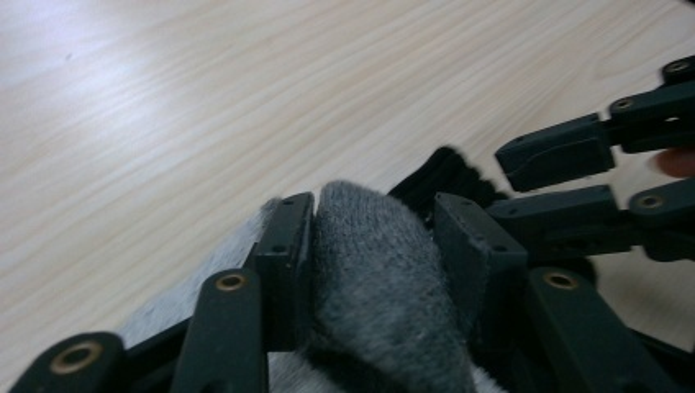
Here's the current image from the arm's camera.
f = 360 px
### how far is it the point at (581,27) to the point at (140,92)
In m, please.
~0.312 m

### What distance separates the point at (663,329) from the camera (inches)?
~6.5 in

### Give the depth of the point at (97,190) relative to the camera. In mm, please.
~188 mm

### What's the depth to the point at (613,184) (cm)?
~19.9 cm

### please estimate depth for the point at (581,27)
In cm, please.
~26.2 cm

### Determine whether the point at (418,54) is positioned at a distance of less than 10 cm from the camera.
nope

